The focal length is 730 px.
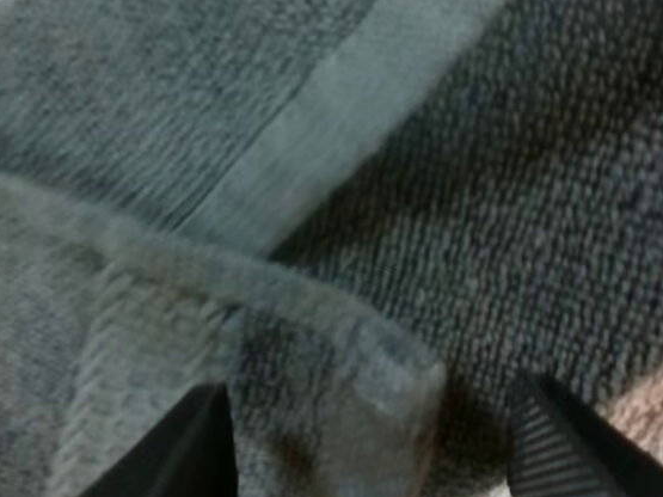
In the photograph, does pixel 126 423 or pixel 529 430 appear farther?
pixel 126 423

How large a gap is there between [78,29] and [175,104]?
0.87 inches

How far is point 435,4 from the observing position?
117 millimetres

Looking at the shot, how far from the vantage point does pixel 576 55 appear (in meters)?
0.112

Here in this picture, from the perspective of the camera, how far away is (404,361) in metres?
0.127

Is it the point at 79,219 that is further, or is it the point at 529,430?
the point at 79,219

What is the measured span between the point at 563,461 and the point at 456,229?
1.74 inches

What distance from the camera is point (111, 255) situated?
14.3 cm

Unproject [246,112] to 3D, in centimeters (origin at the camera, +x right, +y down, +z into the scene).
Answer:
(-1.5, -2.4, 12.9)

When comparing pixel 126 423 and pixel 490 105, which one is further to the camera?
pixel 126 423

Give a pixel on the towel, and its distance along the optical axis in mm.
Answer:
(344, 391), 130 mm

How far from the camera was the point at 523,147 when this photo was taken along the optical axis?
0.117 meters

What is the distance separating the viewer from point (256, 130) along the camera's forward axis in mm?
130

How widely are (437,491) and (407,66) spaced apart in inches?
2.97

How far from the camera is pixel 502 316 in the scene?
0.408 ft

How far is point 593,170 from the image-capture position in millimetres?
115

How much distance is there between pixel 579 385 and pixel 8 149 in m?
0.116

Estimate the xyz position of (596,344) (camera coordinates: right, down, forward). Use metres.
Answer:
(0.043, 0.016, 0.119)
